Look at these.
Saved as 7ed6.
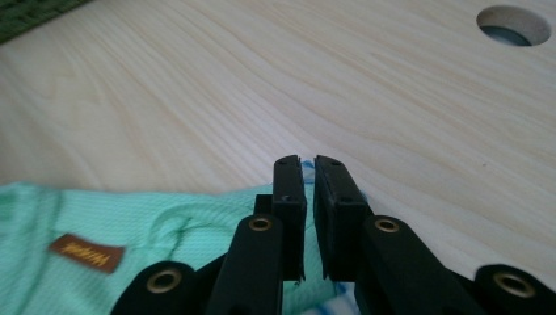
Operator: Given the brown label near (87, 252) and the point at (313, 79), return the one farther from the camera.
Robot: the point at (313, 79)
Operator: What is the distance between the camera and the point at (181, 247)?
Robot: 5.2in
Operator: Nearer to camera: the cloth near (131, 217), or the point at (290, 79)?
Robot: the cloth near (131, 217)
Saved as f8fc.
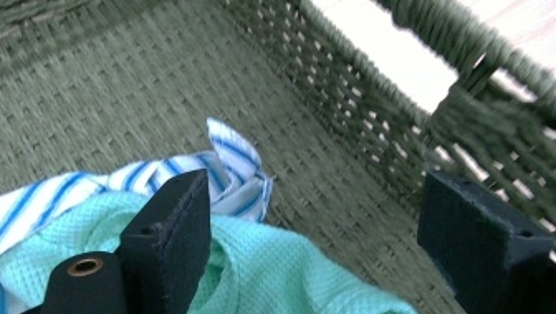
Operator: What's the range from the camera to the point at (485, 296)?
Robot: 2.9in
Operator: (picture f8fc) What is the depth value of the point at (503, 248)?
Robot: 2.7in
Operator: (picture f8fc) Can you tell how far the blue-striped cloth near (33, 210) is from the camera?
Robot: 6.2in
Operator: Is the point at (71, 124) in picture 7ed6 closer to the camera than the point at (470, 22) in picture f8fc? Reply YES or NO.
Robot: NO
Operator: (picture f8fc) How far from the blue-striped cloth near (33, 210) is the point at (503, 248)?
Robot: 7.0in
